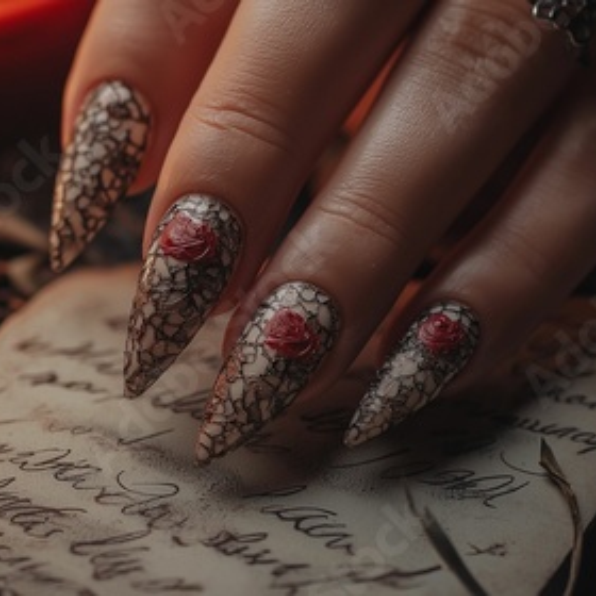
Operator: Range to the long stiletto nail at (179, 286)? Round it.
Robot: About 29 centimetres.
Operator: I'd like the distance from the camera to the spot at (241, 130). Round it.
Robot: About 30 centimetres.
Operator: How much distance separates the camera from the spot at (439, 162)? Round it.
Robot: About 30 centimetres.
